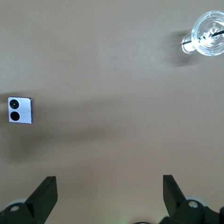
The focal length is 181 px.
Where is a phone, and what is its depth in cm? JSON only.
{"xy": [20, 110], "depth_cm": 58.2}
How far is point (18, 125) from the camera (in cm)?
61.0
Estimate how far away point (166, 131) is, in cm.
60.1
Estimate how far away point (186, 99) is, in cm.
57.7
